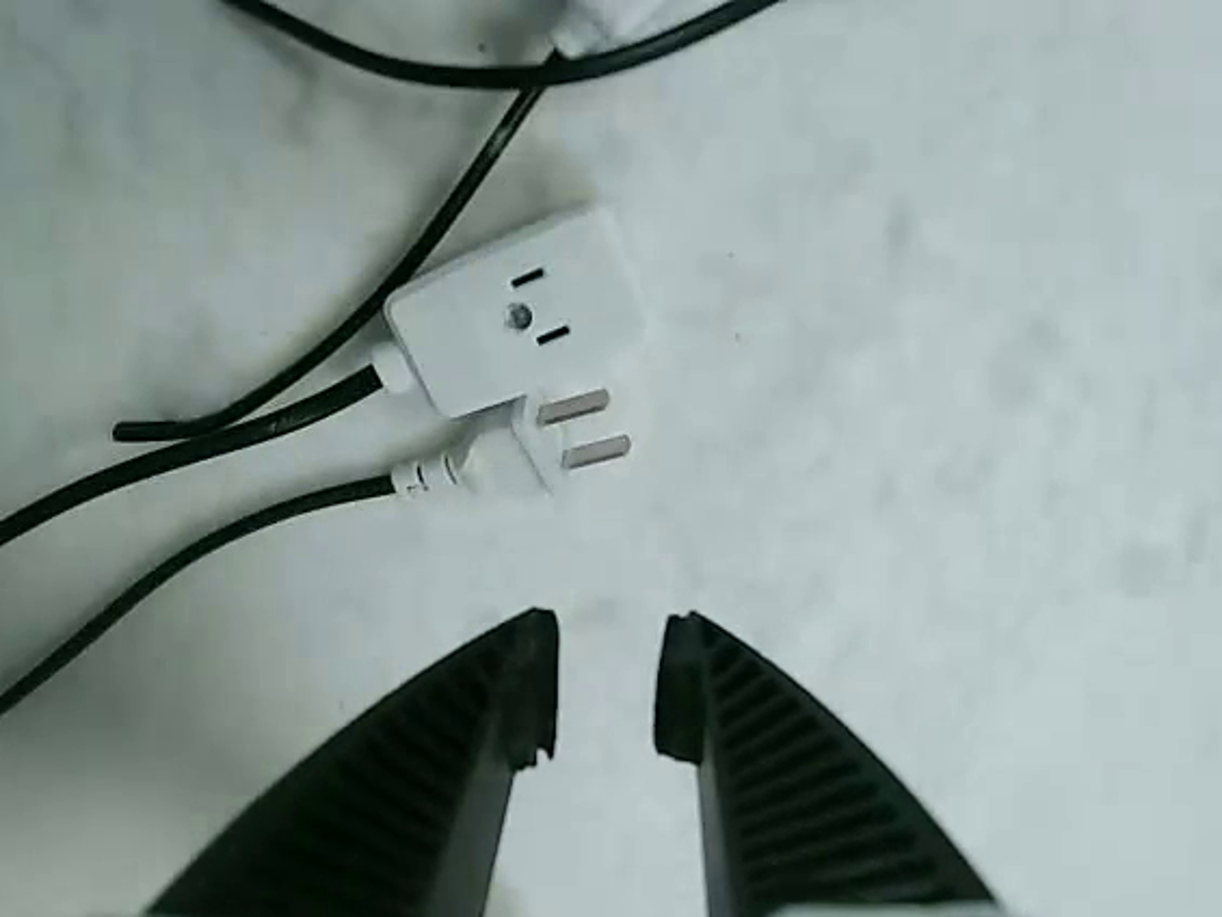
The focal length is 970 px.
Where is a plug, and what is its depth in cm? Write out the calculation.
Pixel: (502, 323)
Edge pixels: (377, 373), (628, 273)
Size in pixels = √((628 − 377)² + (373 − 273)²) = 270 px
Physical size ≈ 5.5 cm
Depth = focal length × physical size / size in pixels = 970 × 5.5 / 270 = 19.8 cm
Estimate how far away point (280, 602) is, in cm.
23.2
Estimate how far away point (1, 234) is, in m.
0.205
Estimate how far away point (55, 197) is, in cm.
20.3
